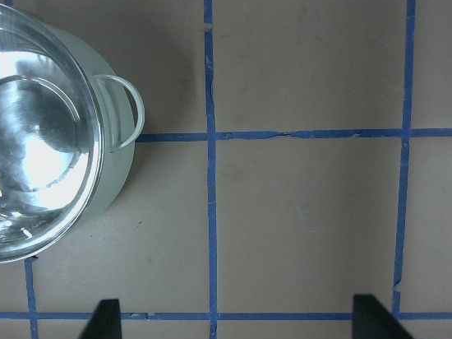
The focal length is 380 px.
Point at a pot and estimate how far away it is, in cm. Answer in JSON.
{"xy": [40, 130], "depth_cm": 43.4}
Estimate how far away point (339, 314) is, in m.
0.49
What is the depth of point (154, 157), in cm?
47.5
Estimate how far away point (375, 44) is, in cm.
44.6
